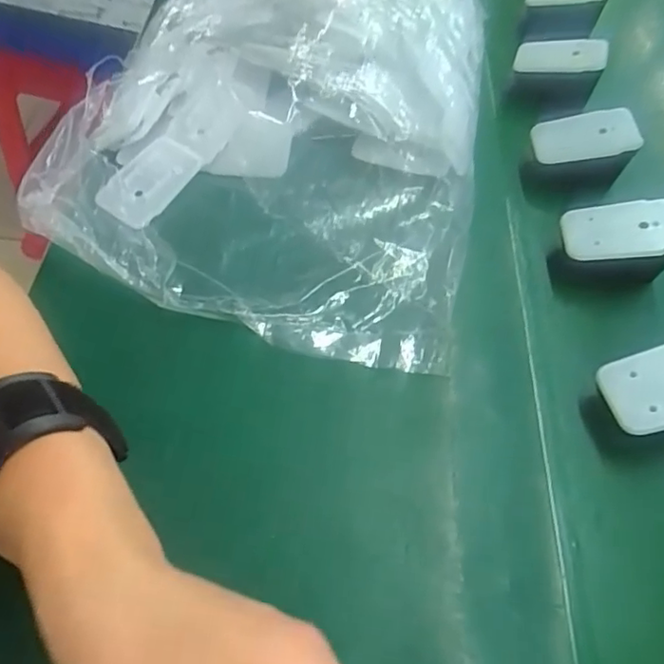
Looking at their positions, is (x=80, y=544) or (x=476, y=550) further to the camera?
(x=476, y=550)

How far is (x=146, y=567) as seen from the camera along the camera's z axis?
0.189m

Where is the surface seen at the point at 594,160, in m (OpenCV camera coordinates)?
(0.182, -0.120, 0.425)

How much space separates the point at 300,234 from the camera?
390 mm

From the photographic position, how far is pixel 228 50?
0.431 metres

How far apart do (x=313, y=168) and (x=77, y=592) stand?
31.3 centimetres

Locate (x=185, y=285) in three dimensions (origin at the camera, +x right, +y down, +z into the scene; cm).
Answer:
(-8.6, -2.7, 35.0)

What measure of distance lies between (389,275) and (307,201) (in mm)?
85

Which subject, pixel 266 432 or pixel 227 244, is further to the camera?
pixel 227 244

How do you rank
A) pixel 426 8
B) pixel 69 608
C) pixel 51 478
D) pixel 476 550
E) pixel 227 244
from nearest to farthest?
pixel 69 608
pixel 51 478
pixel 476 550
pixel 227 244
pixel 426 8

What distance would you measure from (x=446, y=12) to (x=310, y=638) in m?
0.431

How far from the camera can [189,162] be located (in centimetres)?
39.9

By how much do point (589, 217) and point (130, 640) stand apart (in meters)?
0.347

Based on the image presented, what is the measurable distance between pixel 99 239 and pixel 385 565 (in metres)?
0.236

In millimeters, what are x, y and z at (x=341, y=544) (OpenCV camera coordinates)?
(4, 104, 297)

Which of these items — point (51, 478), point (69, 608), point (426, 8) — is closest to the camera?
point (69, 608)

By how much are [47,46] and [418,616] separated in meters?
0.883

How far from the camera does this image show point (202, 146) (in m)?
0.414

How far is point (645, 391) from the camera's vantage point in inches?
12.54

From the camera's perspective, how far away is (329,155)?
16.64 inches

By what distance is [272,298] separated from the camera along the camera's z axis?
35.6cm

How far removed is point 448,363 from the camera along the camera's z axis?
0.340 m

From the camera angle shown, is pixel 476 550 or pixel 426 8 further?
pixel 426 8
